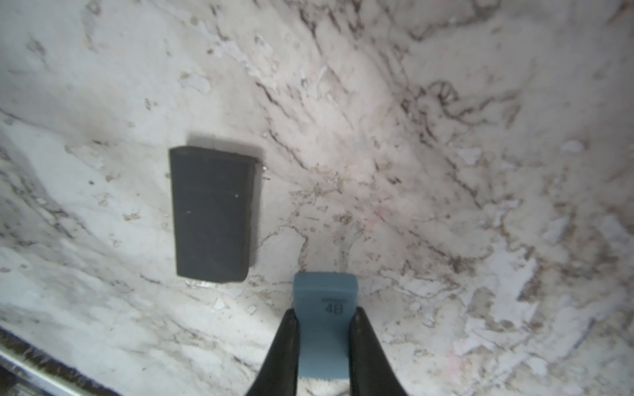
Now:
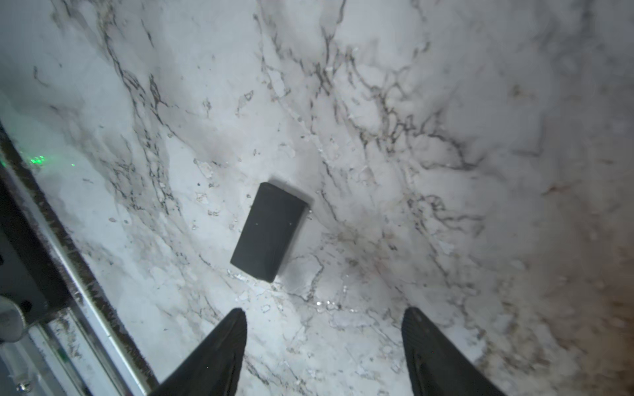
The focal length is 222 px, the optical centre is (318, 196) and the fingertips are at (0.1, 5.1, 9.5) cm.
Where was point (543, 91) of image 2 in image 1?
out of view
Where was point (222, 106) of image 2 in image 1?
[60, 41]
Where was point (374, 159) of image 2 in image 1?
[335, 51]
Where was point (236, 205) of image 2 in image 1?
[157, 194]
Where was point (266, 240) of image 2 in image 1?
[211, 230]
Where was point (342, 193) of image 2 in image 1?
[301, 124]
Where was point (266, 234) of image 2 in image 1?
[207, 223]
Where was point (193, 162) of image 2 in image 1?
[66, 152]
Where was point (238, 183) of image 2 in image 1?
[145, 161]
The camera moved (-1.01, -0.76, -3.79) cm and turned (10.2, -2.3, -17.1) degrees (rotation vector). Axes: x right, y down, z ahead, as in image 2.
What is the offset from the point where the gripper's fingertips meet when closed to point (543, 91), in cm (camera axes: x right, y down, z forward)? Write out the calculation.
In image 1: out of view, so can't triangulate
Depth ~ 9.7 cm
Right of the camera ~ 9.9 cm
Down from the camera ~ -4.3 cm
From the fingertips = (right, down, depth) - fingertips = (9.9, -4.3, 9.7) - (0.1, 5.1, 9.5) = (9.8, -9.4, 0.2) cm
Would the fingertips close on that exact spot? no
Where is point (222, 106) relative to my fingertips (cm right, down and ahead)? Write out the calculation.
In image 1: (60, 41)
Lens distortion: small
Corrected for the turn = (60, 41) rotated by (-10.2, 2.3, 17.1) degrees = (150, 43)
Shift in x = 150 - 222 = -72 px
Pixels from centre = 150 - 318 = -168 px
Depth = (focal length * move right - pixels from centre * move ahead) / shift = (222 * (-1.01) - (-168) * (-3.79)) / (-72) = (-224.22 - 636.72) / (-72) = -860.94 / (-72) = 12.0 cm
Right of the camera ~ -5.2 cm
Down from the camera ~ -4.6 cm
From the fingertips = (right, down, depth) - fingertips = (-5.2, -4.6, 12.0) - (0.1, 5.1, 9.5) = (-5.3, -9.7, 2.5) cm
Would the fingertips close on that exact spot? no
